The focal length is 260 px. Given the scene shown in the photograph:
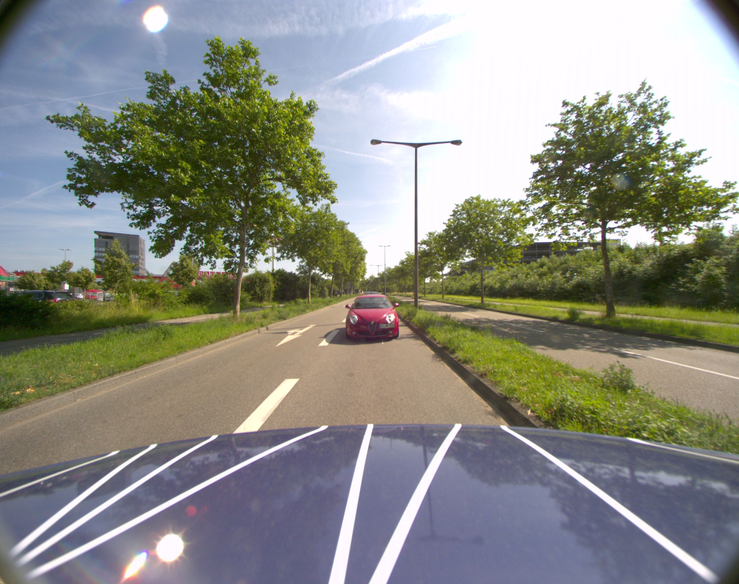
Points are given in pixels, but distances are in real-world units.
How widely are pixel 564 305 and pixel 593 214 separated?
14.5 metres

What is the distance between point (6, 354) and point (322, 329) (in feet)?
30.6

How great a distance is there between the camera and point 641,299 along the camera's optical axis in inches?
832

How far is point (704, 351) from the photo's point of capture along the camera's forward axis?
7.44 m

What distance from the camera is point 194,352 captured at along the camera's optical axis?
6.83 metres

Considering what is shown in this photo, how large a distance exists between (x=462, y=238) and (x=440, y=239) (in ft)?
7.10

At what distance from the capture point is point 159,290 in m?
16.9

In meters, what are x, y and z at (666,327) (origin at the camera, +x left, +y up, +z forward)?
(-11.51, -1.26, 10.11)

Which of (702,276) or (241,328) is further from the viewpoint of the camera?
(702,276)

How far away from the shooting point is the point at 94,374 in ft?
16.3

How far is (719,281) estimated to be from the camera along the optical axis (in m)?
17.0

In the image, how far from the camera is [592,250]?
35.3m

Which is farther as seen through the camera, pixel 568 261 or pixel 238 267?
pixel 568 261

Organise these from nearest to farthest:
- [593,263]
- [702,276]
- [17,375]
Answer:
1. [17,375]
2. [702,276]
3. [593,263]

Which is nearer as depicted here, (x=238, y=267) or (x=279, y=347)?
(x=279, y=347)

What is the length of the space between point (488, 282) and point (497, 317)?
38.9 meters

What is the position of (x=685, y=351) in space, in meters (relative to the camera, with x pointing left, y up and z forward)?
(-8.97, -1.62, 7.41)

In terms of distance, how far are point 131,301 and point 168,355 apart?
1403 cm

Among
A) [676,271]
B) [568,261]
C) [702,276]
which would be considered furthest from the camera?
[568,261]

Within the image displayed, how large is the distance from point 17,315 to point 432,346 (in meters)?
15.4

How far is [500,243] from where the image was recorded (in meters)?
22.5

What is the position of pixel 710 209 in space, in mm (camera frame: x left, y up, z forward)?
(-14596, 3657, 11155)

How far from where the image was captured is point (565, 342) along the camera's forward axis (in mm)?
8519
